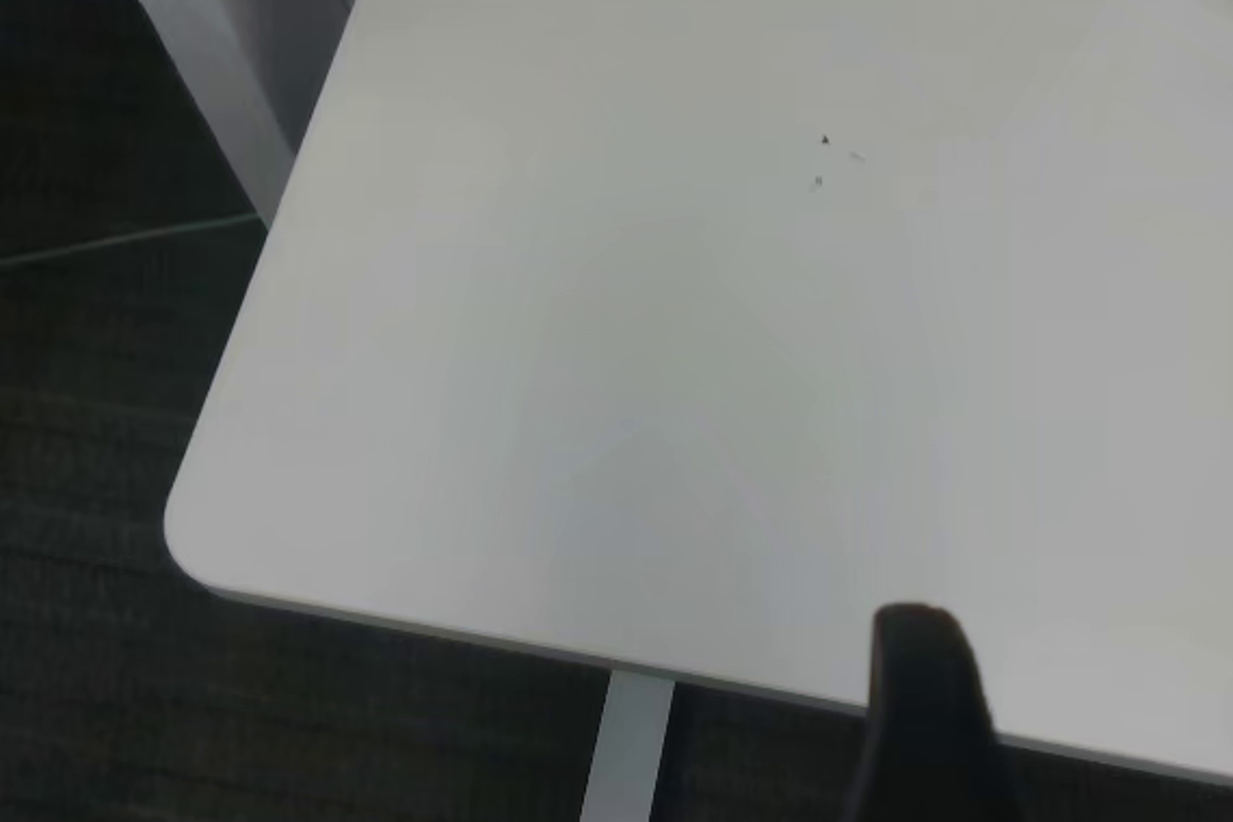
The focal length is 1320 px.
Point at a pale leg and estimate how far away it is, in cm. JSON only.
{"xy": [626, 760], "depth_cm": 138.7}
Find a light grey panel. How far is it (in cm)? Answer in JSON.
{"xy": [228, 18], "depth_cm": 56.3}
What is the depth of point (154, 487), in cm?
153.4
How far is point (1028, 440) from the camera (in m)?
0.507
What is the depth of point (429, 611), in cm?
48.4
